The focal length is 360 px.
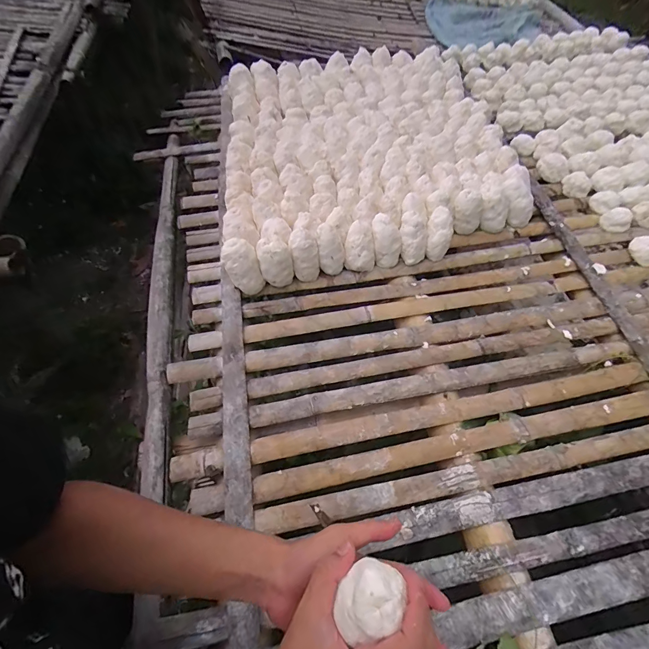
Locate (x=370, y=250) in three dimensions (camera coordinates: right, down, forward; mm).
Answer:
(109, -175, 839)

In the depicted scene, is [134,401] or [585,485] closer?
[585,485]

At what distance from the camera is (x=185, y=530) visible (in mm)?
344

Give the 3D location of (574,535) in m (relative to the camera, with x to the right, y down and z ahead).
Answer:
(0.411, 0.348, 0.586)

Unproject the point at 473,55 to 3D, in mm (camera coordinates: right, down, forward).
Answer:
(580, -1047, 1381)

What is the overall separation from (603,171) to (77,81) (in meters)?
1.761

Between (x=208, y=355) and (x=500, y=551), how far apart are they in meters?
0.630

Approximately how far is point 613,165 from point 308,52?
1.313 m

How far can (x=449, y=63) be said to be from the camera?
126.4 cm

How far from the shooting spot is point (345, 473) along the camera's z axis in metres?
0.629

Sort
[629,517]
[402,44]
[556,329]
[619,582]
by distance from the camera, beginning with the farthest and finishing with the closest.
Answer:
[402,44]
[556,329]
[629,517]
[619,582]

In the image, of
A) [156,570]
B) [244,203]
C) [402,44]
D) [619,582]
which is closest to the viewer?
[156,570]

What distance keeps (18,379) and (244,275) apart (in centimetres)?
112.3

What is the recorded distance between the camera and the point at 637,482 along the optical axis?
24.70 inches

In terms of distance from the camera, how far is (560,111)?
1177mm

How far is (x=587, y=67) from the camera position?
4.243ft

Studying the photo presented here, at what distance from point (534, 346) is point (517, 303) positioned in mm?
116

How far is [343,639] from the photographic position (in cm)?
27.0

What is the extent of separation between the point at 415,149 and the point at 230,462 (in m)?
0.926

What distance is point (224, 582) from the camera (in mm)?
328

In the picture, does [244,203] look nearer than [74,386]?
Yes

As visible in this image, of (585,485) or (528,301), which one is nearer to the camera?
(585,485)

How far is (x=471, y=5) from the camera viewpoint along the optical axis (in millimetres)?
1966
